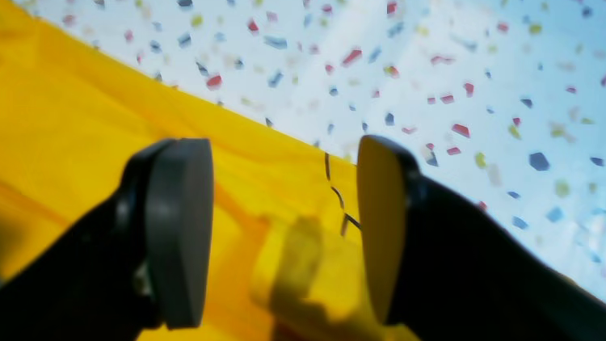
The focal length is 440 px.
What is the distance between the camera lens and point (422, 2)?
38.2 cm

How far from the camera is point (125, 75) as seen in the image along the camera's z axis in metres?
0.350

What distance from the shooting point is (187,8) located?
381mm

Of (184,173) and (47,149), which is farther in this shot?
(47,149)

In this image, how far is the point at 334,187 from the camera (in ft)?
1.048

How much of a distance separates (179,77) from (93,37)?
86 millimetres

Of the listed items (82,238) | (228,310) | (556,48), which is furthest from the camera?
(556,48)

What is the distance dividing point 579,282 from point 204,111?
0.291 m

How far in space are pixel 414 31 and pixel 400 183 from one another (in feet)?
1.032

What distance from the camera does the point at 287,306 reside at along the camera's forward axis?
27.1 centimetres

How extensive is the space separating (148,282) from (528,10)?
39.7 cm

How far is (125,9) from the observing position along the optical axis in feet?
1.244

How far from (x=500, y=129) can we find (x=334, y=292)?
0.600 feet

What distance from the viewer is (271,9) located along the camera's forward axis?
38.1 cm

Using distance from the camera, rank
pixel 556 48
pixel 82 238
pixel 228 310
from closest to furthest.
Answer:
pixel 82 238 → pixel 228 310 → pixel 556 48

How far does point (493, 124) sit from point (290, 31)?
6.97 inches

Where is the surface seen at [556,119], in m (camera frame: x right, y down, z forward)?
(0.192, -0.038, 0.347)

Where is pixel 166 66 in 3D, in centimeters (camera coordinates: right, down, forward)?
(-11.2, -8.5, 35.9)

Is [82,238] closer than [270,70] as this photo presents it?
Yes

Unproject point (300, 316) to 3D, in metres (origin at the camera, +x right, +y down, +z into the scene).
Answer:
(-0.002, 0.090, 0.271)

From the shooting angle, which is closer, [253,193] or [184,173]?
[184,173]

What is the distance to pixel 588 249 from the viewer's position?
1.029ft

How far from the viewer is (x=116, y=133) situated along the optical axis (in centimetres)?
33.0
